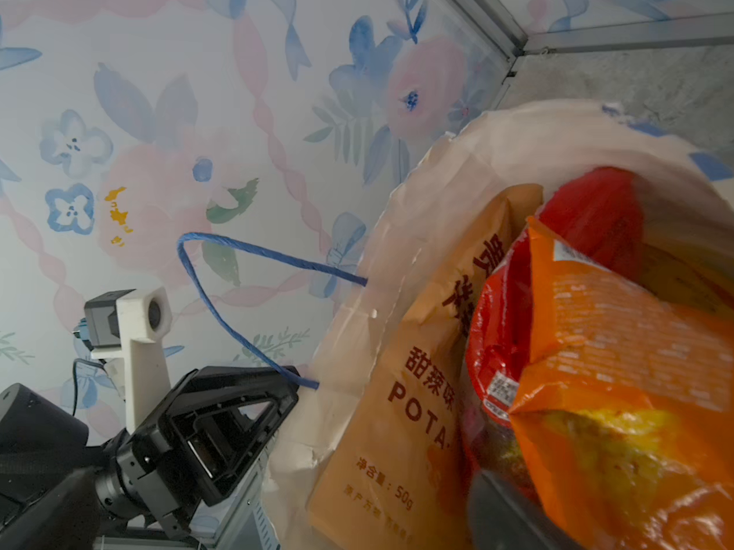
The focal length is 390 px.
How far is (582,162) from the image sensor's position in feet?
0.75

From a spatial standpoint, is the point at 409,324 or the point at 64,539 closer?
the point at 64,539

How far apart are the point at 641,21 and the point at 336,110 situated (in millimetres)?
358

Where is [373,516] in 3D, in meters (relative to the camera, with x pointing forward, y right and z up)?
(0.210, 0.001, -0.118)

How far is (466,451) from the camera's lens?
0.821ft

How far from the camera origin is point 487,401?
8.75 inches

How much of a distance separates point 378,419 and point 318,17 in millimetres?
486

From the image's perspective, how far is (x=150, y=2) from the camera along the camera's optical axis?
397mm

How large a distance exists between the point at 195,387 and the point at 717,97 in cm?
51.1

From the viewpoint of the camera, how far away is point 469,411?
0.24 meters

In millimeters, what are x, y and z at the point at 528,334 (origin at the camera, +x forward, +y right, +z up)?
(214, 77, -28)

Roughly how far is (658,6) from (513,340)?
0.46 metres

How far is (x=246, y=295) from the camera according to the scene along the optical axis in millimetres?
583

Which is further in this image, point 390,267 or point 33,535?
point 390,267

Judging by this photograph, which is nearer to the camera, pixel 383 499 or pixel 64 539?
pixel 64 539

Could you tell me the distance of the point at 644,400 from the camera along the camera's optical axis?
0.535 feet

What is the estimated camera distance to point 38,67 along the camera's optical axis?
14.04 inches

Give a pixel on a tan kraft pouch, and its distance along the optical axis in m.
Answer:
(407, 404), 0.231 m
